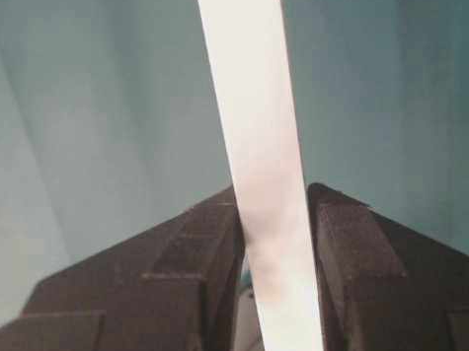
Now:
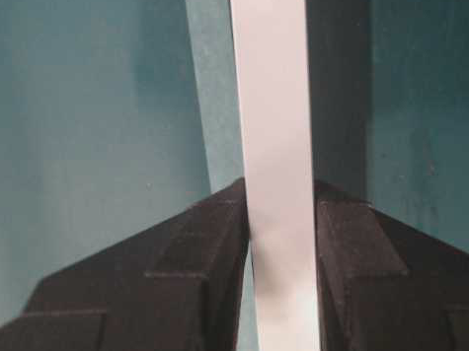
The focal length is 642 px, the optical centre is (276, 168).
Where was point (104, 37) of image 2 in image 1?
out of view
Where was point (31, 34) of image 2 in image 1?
out of view
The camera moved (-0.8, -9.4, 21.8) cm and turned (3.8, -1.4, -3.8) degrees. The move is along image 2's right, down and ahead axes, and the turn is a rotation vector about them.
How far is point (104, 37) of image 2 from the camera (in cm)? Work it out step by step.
In image 1: out of view, so can't triangulate
Estimated depth ~ 17.0 cm
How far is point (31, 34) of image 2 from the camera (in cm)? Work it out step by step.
In image 1: out of view, so can't triangulate
Estimated depth ~ 16.9 cm
